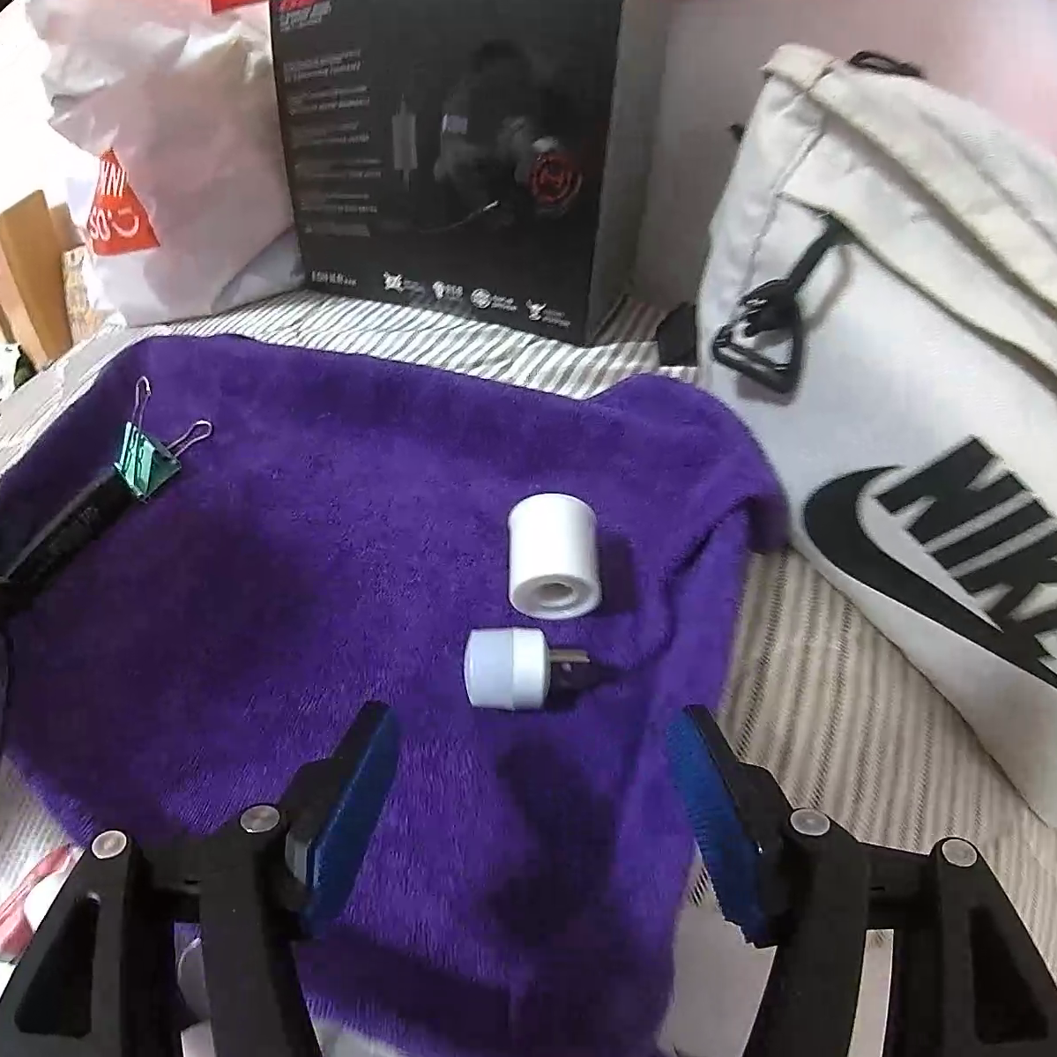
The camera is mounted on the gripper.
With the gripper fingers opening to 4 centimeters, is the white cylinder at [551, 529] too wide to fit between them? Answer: no
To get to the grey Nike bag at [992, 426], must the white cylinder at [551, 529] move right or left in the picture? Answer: right
